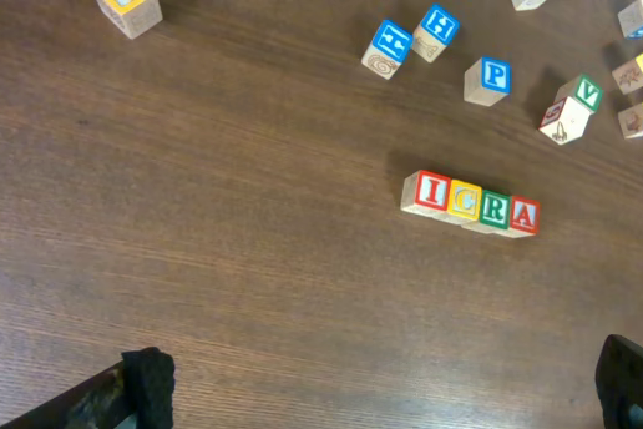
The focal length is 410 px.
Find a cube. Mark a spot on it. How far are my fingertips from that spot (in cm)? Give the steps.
Where the fingertips would meet: at (368, 368), depth ≈ 9.5 cm
Cube: at (388, 50), depth ≈ 33.5 cm
Ahead = object depth − fingertip depth = 33.5 − 9.5 = 24.0 cm
Right of the fingertips ≈ 1.4 cm
Down from the fingertips ≈ -17.9 cm
Straight-line distance = √(ahead² + right² + down²) = √(24.0² + 1.4² + (-17.9)²) = 30.0 cm
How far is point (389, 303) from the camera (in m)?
0.34
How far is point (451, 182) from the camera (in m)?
0.34
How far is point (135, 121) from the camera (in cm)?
29.5
